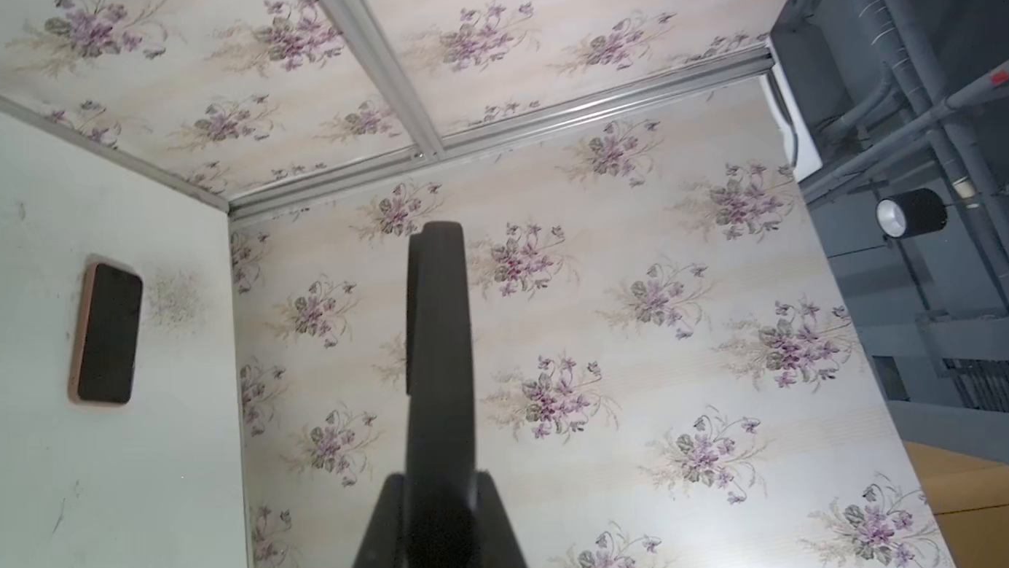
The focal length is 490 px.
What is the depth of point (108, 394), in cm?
55.1
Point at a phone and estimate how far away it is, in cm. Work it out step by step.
Pixel: (111, 302)
Endpoints: (78, 331), (137, 338)
Size in the image = √((137 - 78)² + (338 - 331)²) = 59 px
Real size ≈ 6.6 cm
Distance from the camera = focal length × real size / size in the image = 490 × 6.6 / 59 = 54.8 cm
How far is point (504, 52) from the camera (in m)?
0.704
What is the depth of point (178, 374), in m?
0.671
